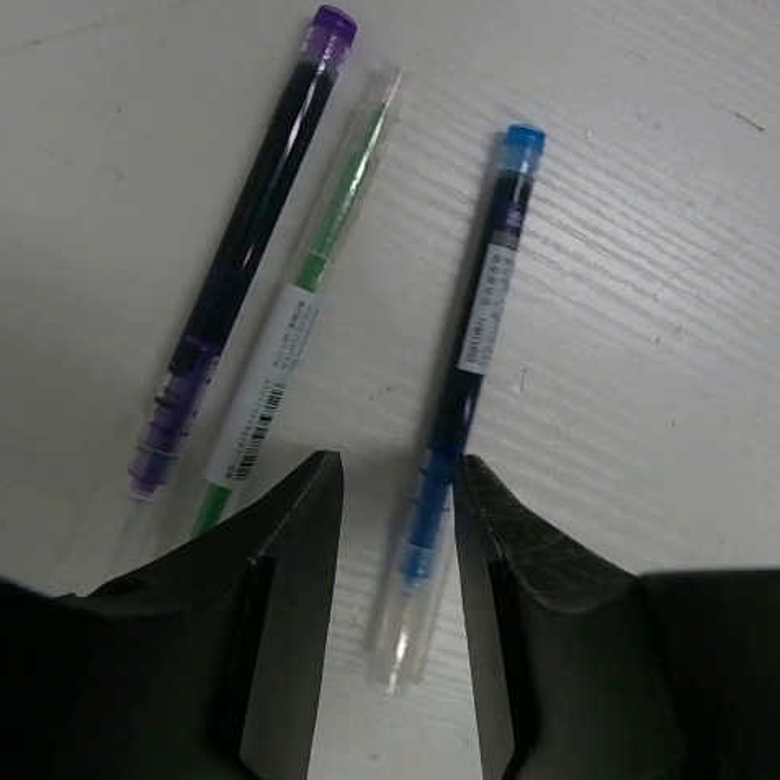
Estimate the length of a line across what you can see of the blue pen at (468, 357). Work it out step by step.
Physical span ≈ 14.6 cm
Endpoints: (388, 690), (525, 126)
Span in pixels = sqrt((525 - 388)^2 + (690 - 126)^2) = 580 px
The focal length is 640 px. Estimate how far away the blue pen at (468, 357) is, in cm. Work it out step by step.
Distance from the camera = focal length * physical span / span in pixels = 640 * 14.6 / 580 = 16.1 cm
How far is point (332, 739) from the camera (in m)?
0.170
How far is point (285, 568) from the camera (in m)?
0.093
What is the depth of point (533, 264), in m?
0.158
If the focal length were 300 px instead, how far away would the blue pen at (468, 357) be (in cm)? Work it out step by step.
Distance from the camera = focal length * physical span / span in pixels = 300 * 14.6 / 580 = 7.6 cm
